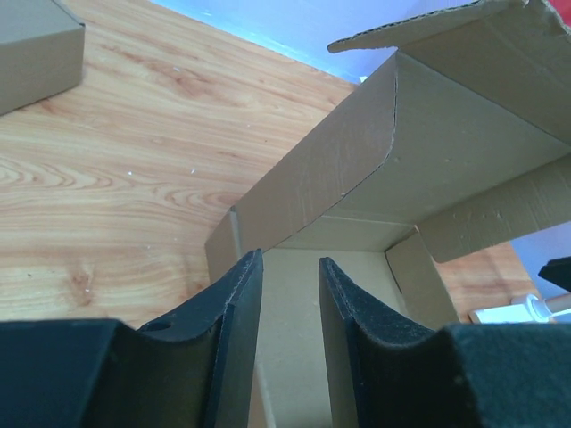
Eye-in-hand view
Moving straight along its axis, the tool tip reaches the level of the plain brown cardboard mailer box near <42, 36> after 20.3 cm.
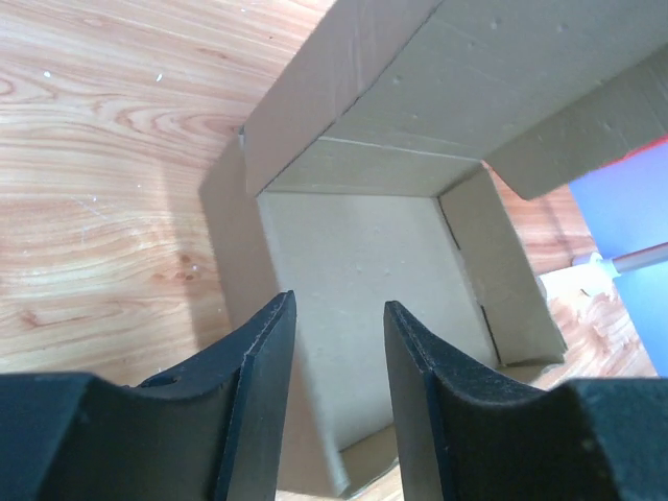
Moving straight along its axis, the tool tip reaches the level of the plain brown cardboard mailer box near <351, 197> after 17.2 cm.
